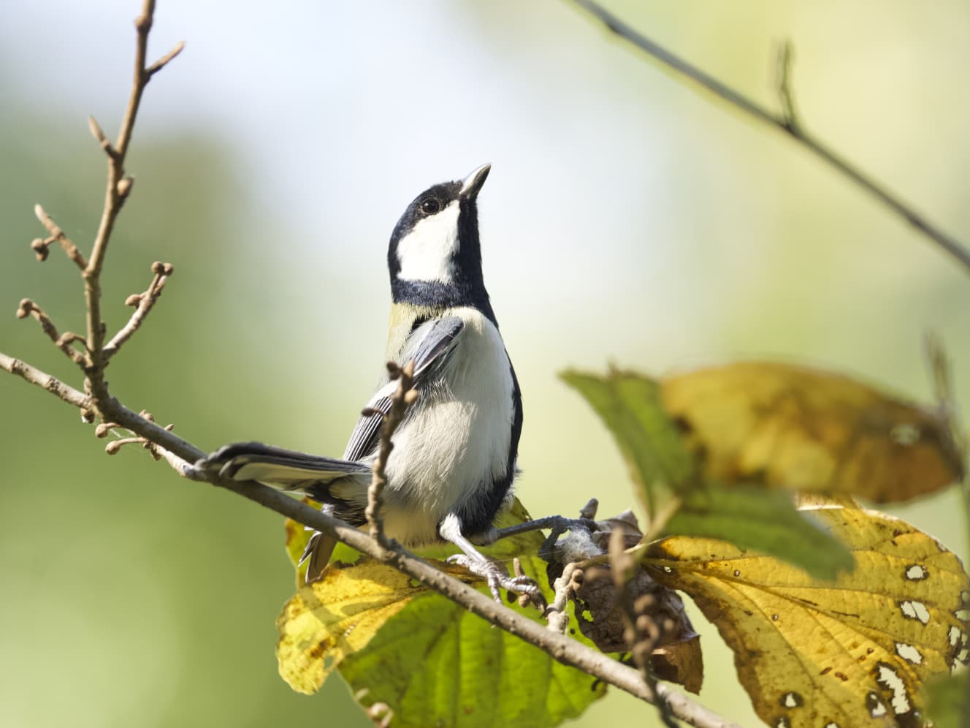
The front-to-back separation from the spot at 770,416 back to the spot at 664,605 is 15 cm.
The real-world distance between the yellow leaf at 811,432 and the green leaf at 762,526 is approximately 5 cm.
Measured from the camera, the green leaf at 762,526 is 37 cm away.
Looking through the camera, the spot at 651,498 is about 38 cm away.
The yellow leaf at 811,432 is at a depth of 34 cm.
